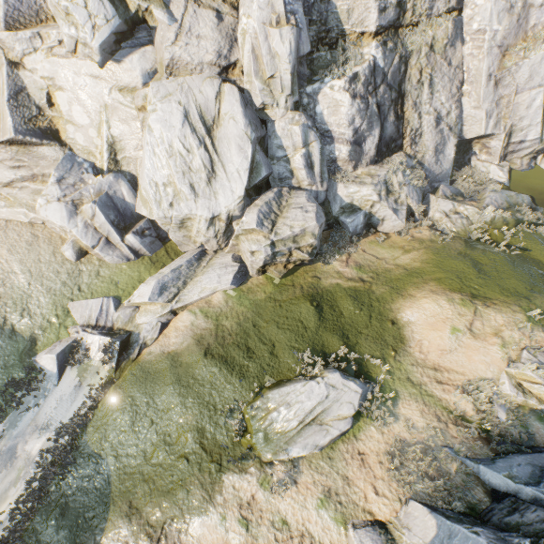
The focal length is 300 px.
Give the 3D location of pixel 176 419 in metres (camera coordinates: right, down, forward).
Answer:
(-3.13, 4.82, 9.72)

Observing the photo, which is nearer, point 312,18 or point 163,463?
point 163,463

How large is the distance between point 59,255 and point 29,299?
217 cm

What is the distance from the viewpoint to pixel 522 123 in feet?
47.2

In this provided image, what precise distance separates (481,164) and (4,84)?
72.1ft

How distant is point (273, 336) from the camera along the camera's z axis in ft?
36.2

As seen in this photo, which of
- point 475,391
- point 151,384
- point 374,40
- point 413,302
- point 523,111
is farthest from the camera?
point 523,111

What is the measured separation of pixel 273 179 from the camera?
13.2 m

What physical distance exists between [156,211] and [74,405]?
25.7 feet

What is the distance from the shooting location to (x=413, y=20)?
1268cm

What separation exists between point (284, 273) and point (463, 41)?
1280cm

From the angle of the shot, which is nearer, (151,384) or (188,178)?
(151,384)

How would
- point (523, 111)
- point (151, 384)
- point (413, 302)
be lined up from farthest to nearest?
1. point (523, 111)
2. point (413, 302)
3. point (151, 384)

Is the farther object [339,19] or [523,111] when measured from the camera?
[523,111]

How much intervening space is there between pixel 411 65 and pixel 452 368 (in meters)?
12.6

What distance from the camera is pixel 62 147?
41.4 ft

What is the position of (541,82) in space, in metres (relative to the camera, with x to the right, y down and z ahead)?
(11.50, -8.12, 13.18)

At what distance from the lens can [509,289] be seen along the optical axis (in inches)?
429

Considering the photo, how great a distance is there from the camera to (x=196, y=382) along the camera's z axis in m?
10.3

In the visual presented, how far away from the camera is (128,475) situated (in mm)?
9247

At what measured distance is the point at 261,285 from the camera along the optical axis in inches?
489

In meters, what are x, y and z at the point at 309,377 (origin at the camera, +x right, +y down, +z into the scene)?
(1.22, 3.44, 9.82)

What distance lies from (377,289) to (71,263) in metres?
13.1
